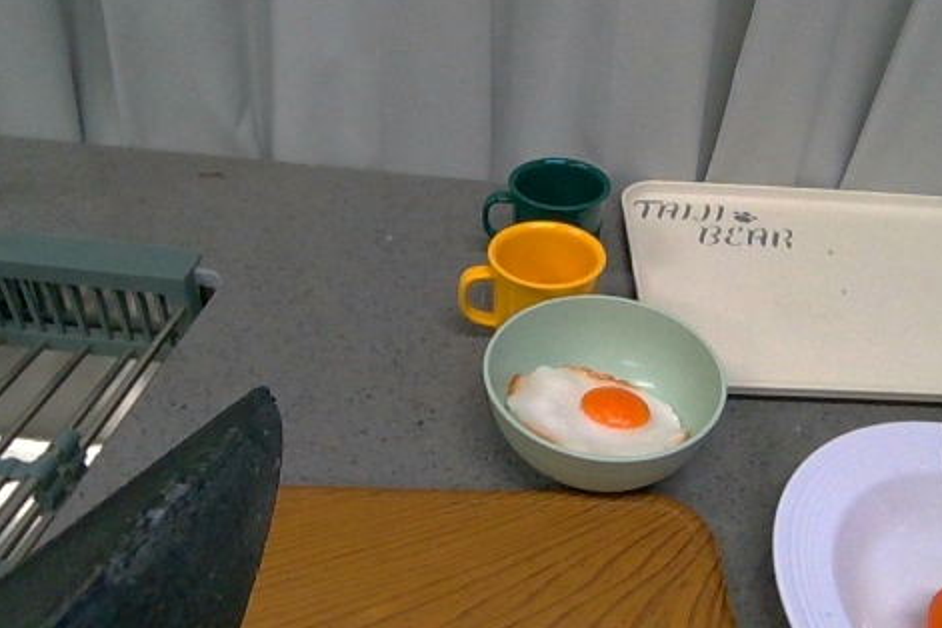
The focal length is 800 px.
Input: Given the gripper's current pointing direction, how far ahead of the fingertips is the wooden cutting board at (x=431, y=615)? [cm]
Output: 15.6 centimeters.
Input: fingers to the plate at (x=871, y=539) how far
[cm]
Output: 37.2 centimeters.
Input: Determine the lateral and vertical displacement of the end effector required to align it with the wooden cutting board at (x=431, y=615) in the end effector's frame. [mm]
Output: 57 millimeters left, 249 millimeters down.
